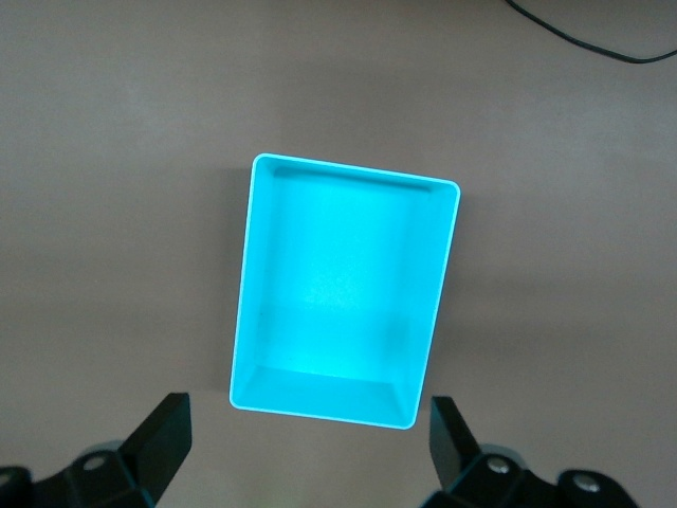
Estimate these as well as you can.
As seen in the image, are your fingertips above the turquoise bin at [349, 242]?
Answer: No.
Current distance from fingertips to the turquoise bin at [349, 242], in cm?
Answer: Around 41.6 centimeters to the turquoise bin.
